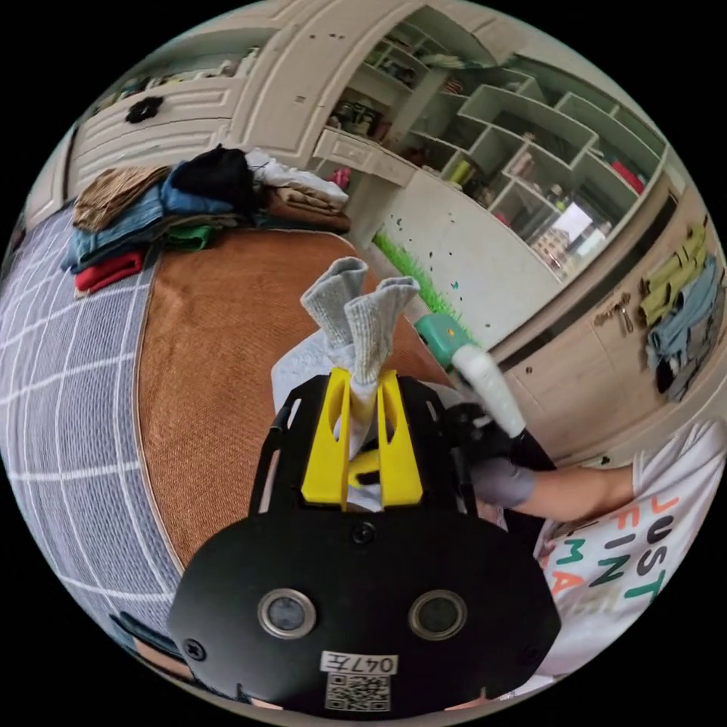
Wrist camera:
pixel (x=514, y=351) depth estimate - 200 cm.
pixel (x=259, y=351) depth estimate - 58 cm.
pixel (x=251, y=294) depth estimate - 67 cm.
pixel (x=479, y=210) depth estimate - 167 cm.
